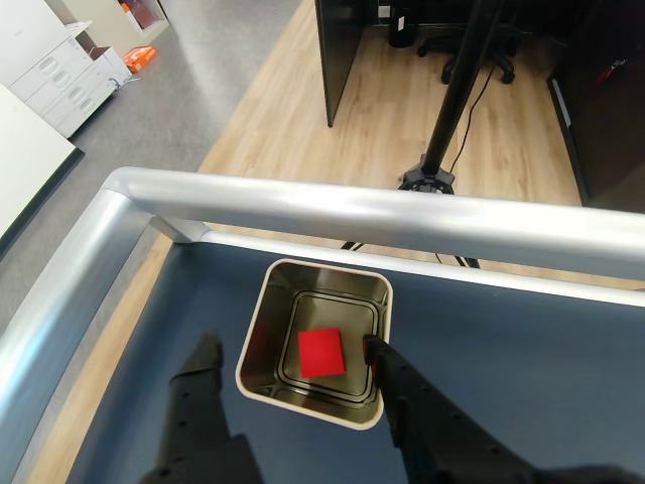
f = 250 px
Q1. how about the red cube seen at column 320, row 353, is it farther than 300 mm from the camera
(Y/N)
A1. N.

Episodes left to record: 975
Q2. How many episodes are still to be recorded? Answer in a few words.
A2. 975 episodes

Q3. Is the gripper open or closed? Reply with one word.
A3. Open

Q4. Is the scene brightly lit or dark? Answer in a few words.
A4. Brightly lit

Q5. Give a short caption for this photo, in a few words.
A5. Robot gripper over a square metal tin

